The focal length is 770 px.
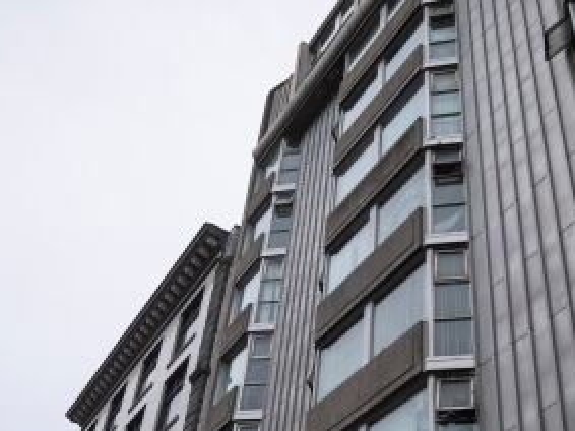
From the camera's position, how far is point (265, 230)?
23431 mm

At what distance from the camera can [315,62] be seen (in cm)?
2636

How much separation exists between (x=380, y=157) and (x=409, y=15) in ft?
15.2

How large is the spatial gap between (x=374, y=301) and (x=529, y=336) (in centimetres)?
476

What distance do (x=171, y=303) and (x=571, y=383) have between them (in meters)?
23.0

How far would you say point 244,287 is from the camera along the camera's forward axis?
23375 mm

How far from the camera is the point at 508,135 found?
13.4 meters

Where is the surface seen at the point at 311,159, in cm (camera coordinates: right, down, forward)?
(76, -163, 2324)

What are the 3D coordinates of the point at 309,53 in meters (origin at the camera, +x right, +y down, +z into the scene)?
(0.85, -5.70, 27.99)

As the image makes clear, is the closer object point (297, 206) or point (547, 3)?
point (547, 3)

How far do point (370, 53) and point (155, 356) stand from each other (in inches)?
615

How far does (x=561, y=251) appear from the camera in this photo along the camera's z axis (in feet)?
35.0

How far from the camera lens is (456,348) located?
12.1 meters

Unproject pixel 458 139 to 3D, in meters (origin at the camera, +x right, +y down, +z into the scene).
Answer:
(3.37, -1.48, 15.20)

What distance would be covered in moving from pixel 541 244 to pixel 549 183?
109cm

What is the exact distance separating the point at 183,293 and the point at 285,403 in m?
14.1

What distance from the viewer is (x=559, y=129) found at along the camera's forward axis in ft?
40.0

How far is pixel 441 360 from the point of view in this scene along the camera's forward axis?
1179 centimetres

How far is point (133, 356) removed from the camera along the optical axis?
33276mm
